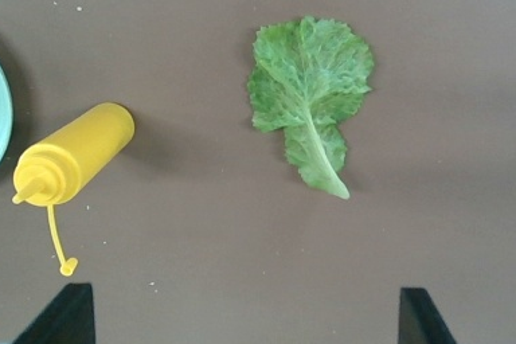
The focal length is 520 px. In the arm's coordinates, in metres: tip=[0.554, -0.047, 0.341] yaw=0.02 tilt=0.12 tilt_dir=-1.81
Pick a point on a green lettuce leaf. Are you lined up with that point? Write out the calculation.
Green lettuce leaf: at (307, 86)
Where the gripper would land: (281, 91)
Gap right in the picture: about 0.023 m
Gap up in the picture: about 0.006 m
Picture right, in the arm's axes = (cos(yaw), sin(yaw)) = (cos(0.02), sin(0.02)) = (1.000, 0.020)
Picture up, in the arm's axes = (-sin(yaw), cos(yaw)) = (-0.020, 1.000)
Move = gap right * picture right + gap up * picture up = 0.023 * (1.000, 0.020) + 0.006 * (-0.020, 1.000) = (0.023, 0.006) m
Goal = tip + move = (0.554, -0.047) + (0.023, 0.006) = (0.577, -0.041) m
Distance to move = sqrt(0.023^2 + 0.006^2) = 0.024 m
Lined up (within 0.02 m)? 0.024 >= 0.02, so no
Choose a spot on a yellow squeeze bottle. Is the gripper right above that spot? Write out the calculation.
Yellow squeeze bottle: at (62, 161)
Where the gripper would land: (281, 91)
Gap right in the picture: about -0.154 m
Gap up in the picture: about -0.025 m
Picture right, in the arm's axes = (cos(yaw), sin(yaw)) = (cos(0.02), sin(0.02)) = (1.000, 0.020)
Picture up, in the arm's axes = (-sin(yaw), cos(yaw)) = (-0.020, 1.000)
Move = gap right * picture right + gap up * picture up = -0.154 * (1.000, 0.020) + (-0.025) * (-0.020, 1.000) = (-0.153, -0.028) m
Goal = tip + move = (0.554, -0.047) + (-0.153, -0.028) = (0.401, -0.075) m
Distance to move = sqrt((-0.153)^2 + (-0.028)^2) = 0.156 m
Lined up (within 0.02 m)? 0.156 >= 0.02, so no
